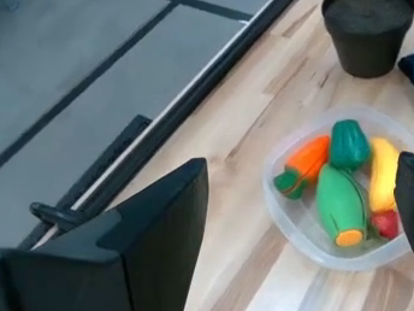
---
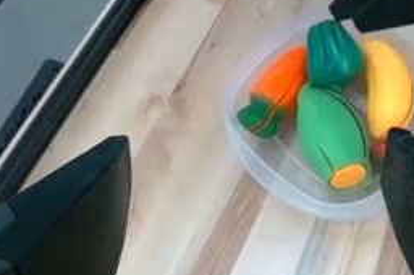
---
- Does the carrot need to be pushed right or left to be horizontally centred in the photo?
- Left
